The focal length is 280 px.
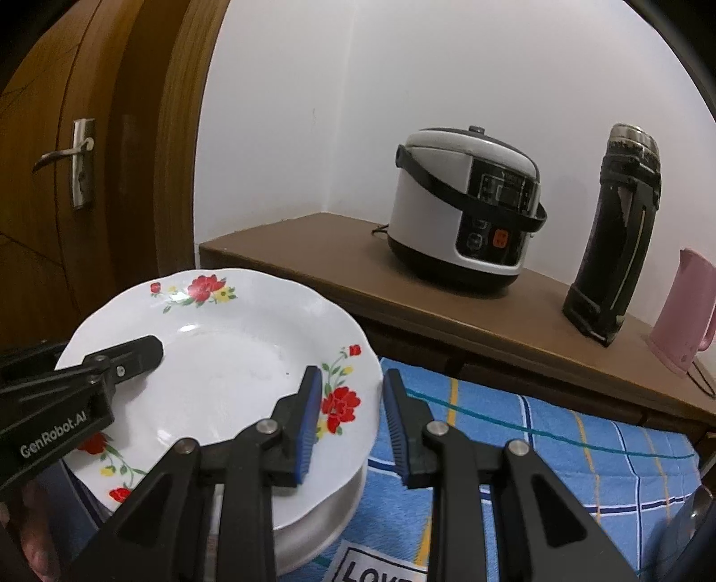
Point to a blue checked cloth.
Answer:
(537, 448)

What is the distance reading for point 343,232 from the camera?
0.512 metres

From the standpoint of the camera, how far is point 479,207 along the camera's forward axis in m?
0.265

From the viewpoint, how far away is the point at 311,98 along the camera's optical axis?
0.441 m

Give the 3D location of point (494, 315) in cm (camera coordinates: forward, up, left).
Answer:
(28.8, -1.0, -16.8)

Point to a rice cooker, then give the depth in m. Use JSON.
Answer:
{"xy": [466, 215], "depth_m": 0.276}

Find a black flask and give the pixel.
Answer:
(618,233)

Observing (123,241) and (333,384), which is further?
(123,241)

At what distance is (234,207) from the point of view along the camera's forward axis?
390 millimetres

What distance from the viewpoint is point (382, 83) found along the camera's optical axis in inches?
19.37

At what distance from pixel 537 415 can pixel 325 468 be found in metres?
0.228

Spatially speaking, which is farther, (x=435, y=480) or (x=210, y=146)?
(x=210, y=146)

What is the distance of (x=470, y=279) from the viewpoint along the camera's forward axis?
0.312 metres

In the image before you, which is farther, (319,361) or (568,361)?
(568,361)

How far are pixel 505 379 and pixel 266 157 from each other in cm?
48.7

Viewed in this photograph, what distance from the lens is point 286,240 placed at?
412mm

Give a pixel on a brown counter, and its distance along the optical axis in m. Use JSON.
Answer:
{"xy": [313, 242], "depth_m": 0.425}

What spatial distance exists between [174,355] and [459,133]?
13.58 inches

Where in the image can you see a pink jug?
[685,323]

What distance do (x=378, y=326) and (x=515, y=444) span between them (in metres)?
0.232

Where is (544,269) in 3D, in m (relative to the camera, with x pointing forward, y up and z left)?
(0.537, 0.090, -0.470)

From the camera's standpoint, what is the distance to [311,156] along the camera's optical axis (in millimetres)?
536
